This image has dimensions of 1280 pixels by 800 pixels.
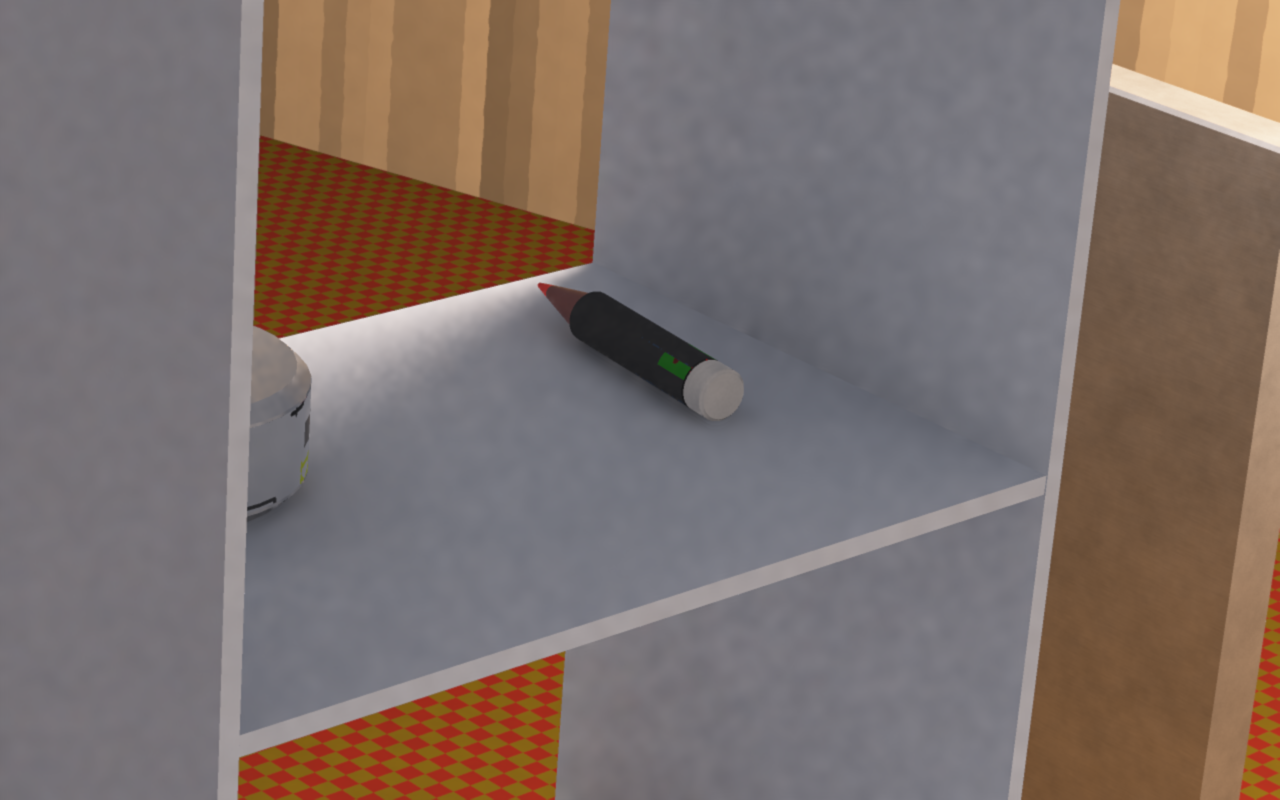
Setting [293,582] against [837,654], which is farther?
[837,654]

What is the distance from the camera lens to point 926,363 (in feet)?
3.657

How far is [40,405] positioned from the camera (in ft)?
3.054

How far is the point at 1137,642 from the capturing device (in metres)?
3.380

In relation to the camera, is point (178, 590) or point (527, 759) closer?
point (178, 590)

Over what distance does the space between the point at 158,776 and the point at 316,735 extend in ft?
8.755

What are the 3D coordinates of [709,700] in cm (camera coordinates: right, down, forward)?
(2.3, 9.8, 122.5)

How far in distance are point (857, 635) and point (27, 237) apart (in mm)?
346

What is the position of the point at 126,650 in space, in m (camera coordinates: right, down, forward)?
(-0.127, 0.062, 0.924)

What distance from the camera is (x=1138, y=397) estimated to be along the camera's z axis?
331.6 cm

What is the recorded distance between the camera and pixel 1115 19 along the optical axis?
40.81 inches

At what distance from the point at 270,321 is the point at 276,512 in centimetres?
354.5

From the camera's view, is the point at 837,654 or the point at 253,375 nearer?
the point at 253,375

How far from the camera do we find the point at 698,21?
1.160 m

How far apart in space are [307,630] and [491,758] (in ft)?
8.579

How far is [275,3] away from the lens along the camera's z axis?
5106 millimetres

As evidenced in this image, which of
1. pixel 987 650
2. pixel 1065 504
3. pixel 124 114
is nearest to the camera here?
pixel 124 114

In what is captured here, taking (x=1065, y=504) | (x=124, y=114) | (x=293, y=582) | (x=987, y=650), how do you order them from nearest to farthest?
(x=124, y=114), (x=293, y=582), (x=987, y=650), (x=1065, y=504)

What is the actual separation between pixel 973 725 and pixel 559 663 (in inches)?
103.70

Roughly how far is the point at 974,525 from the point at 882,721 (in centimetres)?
8.3

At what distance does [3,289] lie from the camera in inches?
36.72

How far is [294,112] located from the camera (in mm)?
5144

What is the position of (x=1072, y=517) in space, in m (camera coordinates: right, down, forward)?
(0.394, 0.107, 3.407)
